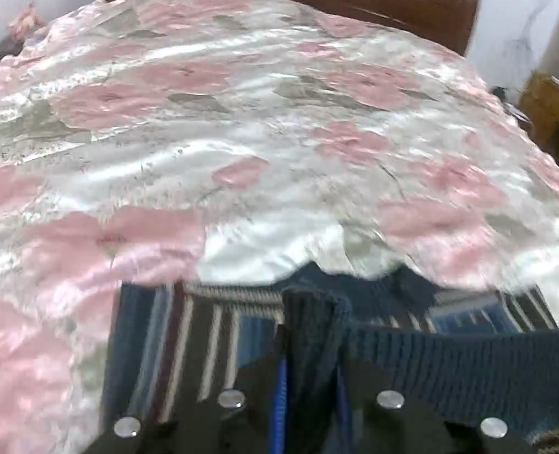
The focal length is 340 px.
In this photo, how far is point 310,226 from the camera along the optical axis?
0.41 m

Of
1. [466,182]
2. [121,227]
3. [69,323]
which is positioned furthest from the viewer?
[466,182]

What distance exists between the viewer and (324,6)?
120.7 centimetres

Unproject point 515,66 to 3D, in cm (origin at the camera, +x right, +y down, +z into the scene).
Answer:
(139.2, -101.8, 151.0)

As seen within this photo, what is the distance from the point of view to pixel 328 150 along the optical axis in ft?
1.84

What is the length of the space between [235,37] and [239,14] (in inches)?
6.01

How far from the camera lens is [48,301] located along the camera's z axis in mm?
257

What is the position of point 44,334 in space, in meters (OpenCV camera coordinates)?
(-0.210, 0.089, 0.234)

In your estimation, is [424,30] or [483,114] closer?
[483,114]

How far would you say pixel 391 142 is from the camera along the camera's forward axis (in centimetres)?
62.8

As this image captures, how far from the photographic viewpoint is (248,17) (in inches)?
36.40

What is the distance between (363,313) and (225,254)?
0.16 metres

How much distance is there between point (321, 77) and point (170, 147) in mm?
484

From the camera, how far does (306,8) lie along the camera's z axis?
104.6 cm

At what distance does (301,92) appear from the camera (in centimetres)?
69.5

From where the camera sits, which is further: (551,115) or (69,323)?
(551,115)

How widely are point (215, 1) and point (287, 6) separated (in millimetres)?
255

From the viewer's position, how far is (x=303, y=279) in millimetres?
347

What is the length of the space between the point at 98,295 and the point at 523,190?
0.80 m

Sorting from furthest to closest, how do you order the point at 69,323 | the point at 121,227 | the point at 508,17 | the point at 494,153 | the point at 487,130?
the point at 508,17, the point at 487,130, the point at 494,153, the point at 121,227, the point at 69,323

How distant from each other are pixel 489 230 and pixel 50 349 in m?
0.61

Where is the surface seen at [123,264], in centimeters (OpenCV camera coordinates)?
(-15.4, 3.4, 30.6)

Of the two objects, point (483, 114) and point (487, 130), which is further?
point (483, 114)
